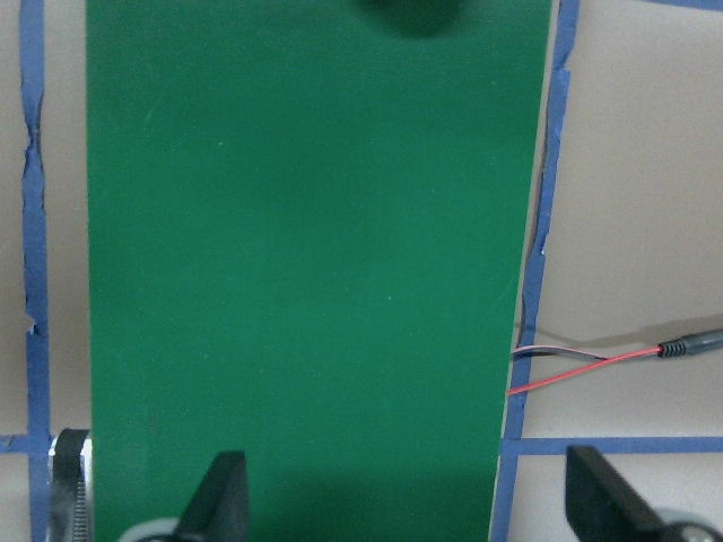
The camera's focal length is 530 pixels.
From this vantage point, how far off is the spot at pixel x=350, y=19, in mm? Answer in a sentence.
From the lens, the spot at pixel x=350, y=19 is about 169 millimeters away.
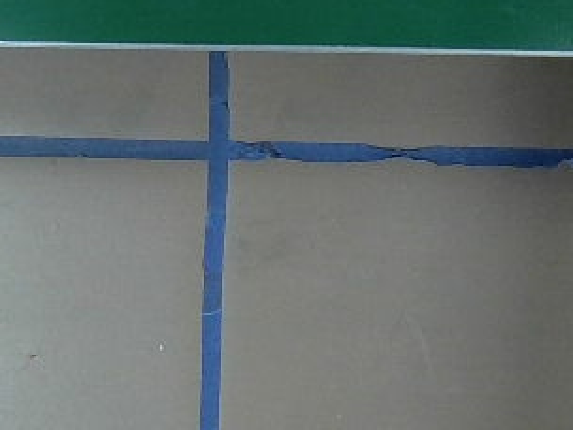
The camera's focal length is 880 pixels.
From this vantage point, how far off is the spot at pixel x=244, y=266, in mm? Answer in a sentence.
From the lens, the spot at pixel x=244, y=266 is about 454 millimeters away.
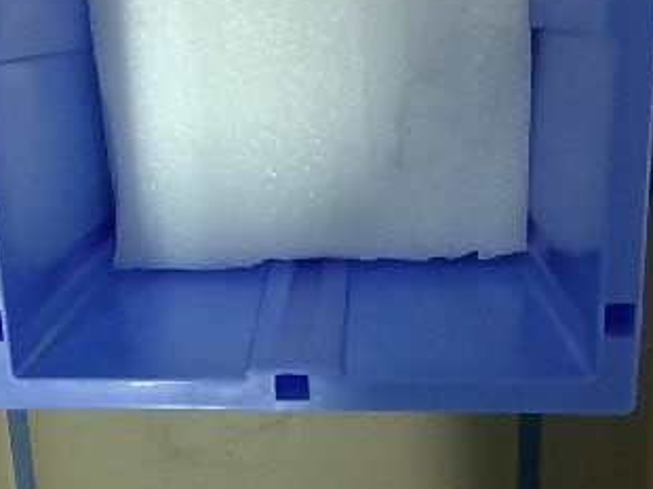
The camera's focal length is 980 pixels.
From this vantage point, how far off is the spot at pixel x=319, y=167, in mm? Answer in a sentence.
From the lens, the spot at pixel x=319, y=167 is about 389 millimeters away.
